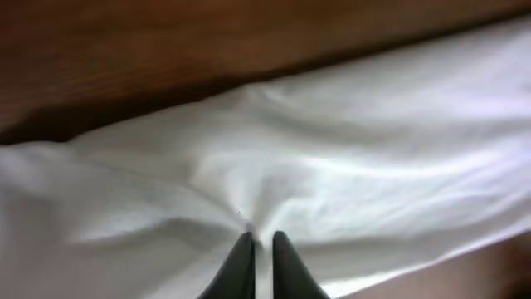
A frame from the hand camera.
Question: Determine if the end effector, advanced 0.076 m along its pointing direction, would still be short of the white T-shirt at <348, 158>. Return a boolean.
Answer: False

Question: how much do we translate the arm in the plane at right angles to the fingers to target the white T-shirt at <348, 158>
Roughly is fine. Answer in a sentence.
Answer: The move is 0.04 m right and 0.01 m up.

